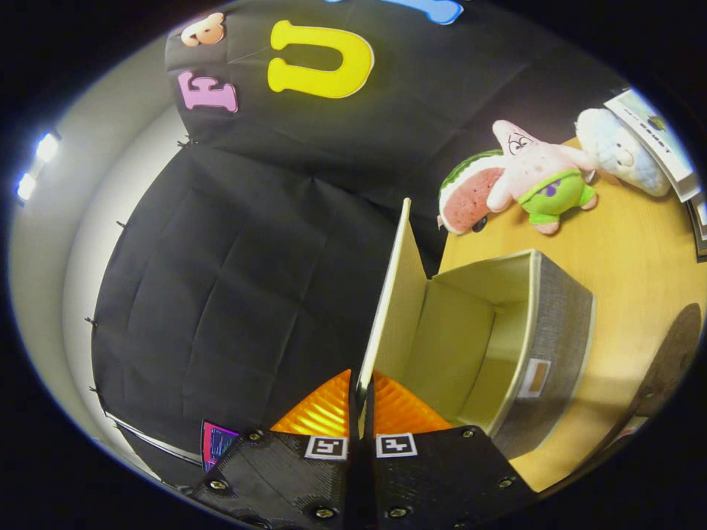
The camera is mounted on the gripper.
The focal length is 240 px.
(1) Which is farther from the spot the photo was taken from, the spot at pixel (235, 174) or the spot at pixel (492, 156)?
Solution: the spot at pixel (235, 174)
(2) Say which is nearer to the lens: the spot at pixel (268, 300) or the spot at pixel (405, 125).
Solution: the spot at pixel (405, 125)
(3) So how far is the spot at pixel (548, 268) from the spot at pixel (504, 302)?
Solution: approx. 7.3 inches
(4) From the viewpoint of this shot, is the spot at pixel (527, 142) under 20 inches away? (yes/no)
Solution: yes
(5) For my depth test, please say which of the spot at pixel (548, 268) and the spot at pixel (504, 302) is the farther object.
Solution: the spot at pixel (504, 302)
